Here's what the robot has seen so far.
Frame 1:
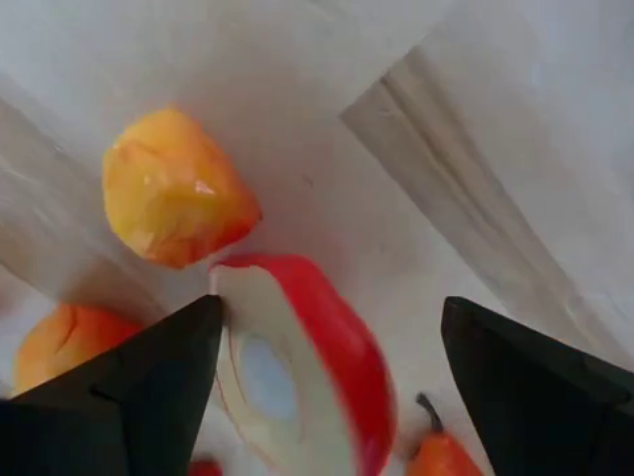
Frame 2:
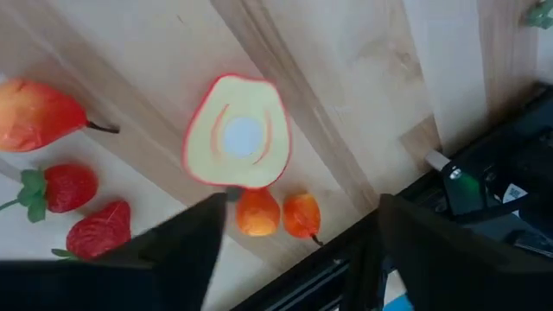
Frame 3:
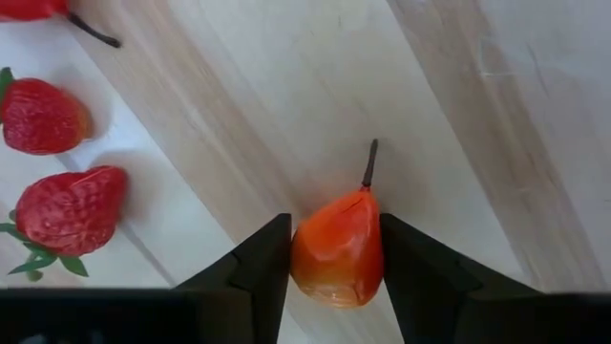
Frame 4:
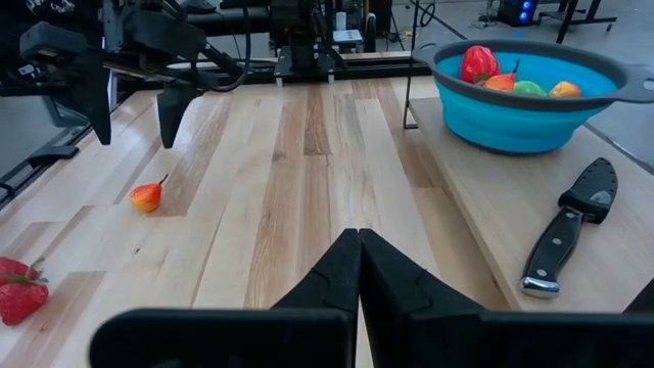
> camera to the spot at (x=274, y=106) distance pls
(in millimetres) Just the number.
606
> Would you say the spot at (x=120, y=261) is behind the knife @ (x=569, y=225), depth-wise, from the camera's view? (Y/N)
Y
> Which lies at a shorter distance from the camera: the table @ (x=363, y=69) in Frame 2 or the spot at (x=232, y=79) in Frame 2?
spot at (x=232, y=79) in Frame 2
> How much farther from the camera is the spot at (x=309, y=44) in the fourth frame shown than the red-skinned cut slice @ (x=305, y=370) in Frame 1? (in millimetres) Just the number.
572
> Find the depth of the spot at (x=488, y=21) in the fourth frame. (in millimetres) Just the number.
4021
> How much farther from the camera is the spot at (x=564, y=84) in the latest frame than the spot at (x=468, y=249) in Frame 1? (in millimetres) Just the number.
243
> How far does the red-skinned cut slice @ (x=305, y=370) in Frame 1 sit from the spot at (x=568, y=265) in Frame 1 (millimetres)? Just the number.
86
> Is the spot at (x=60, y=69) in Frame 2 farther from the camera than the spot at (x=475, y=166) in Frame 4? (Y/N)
N
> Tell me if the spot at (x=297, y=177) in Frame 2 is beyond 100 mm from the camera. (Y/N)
Y
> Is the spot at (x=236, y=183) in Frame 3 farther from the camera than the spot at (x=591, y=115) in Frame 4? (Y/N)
N
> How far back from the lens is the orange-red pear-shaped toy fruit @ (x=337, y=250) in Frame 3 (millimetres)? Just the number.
90
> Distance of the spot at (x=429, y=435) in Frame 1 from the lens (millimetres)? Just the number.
155
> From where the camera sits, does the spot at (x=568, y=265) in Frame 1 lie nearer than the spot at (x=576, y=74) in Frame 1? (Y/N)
N
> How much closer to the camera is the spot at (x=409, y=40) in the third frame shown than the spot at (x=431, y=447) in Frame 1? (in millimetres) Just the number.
64
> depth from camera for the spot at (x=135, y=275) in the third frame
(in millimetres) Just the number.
143
